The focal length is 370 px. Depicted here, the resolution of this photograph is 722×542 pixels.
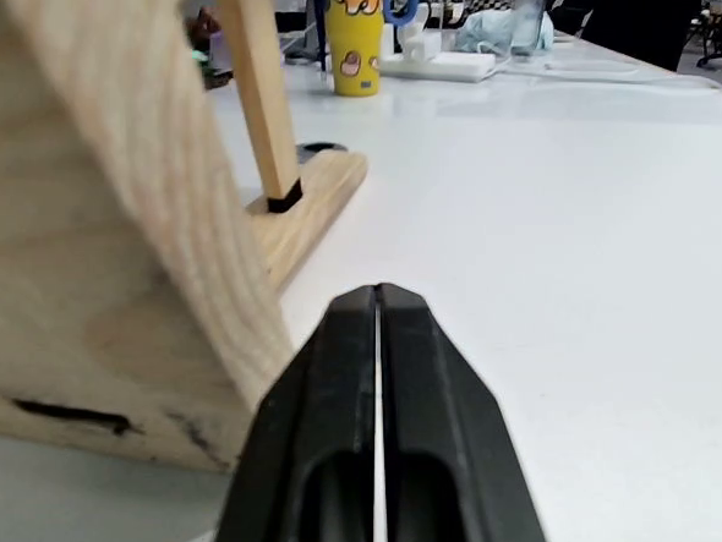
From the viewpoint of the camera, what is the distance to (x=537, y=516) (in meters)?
0.051

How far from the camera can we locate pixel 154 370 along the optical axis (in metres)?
0.083

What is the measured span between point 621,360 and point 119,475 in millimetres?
189

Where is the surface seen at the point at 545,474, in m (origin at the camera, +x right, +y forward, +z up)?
(0.057, 0.114, -0.063)

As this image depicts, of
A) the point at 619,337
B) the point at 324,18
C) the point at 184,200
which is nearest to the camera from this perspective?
the point at 184,200

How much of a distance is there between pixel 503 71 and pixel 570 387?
0.712m

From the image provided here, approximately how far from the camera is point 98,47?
0.191 feet

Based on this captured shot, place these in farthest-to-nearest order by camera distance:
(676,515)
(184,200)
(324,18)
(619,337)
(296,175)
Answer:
1. (324,18)
2. (296,175)
3. (619,337)
4. (676,515)
5. (184,200)

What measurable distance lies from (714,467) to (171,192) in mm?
173

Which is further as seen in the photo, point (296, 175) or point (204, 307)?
point (296, 175)

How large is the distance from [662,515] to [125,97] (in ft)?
0.544

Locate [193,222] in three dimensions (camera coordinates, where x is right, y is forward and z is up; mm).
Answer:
(-33, 74, 10)

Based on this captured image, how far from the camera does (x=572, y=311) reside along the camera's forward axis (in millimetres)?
175

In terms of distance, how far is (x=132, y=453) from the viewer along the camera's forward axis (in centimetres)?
11.7

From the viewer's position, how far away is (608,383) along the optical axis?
0.142 meters

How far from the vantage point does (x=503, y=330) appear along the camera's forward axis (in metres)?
0.164

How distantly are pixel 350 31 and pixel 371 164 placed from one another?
291 mm

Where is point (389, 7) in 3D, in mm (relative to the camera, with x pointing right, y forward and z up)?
(39, 526, 362)

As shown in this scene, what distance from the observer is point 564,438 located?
0.123 metres

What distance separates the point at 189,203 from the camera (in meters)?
0.073

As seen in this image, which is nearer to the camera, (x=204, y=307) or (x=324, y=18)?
(x=204, y=307)

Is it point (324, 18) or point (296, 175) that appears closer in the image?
point (296, 175)

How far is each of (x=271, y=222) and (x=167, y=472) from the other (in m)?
0.137
